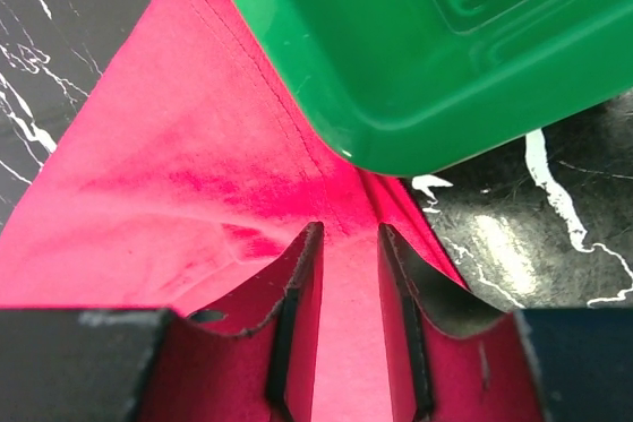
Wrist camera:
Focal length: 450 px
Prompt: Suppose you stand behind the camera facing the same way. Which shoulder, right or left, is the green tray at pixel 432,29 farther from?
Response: left

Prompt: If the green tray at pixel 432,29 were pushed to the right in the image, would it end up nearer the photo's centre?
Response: no

